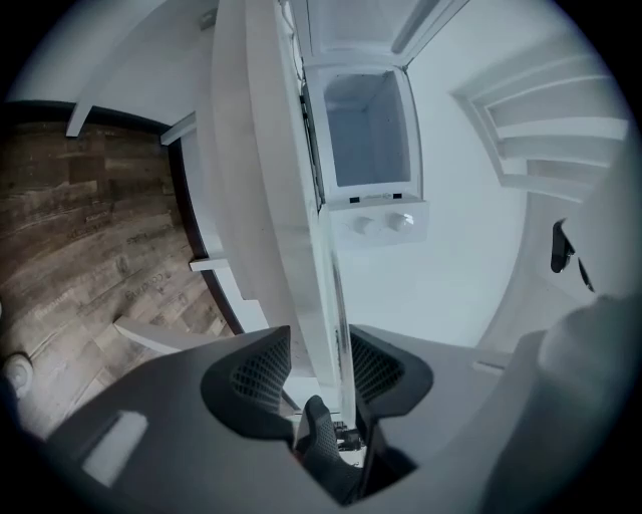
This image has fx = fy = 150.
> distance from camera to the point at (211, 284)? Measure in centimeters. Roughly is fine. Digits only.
82
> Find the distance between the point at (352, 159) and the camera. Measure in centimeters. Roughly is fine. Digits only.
29
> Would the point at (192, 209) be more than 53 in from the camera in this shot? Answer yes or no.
No
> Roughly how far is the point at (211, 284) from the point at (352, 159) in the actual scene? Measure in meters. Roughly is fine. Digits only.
0.99
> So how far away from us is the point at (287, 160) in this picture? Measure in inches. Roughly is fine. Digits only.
3
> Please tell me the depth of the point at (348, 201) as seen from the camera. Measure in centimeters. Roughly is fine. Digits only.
32
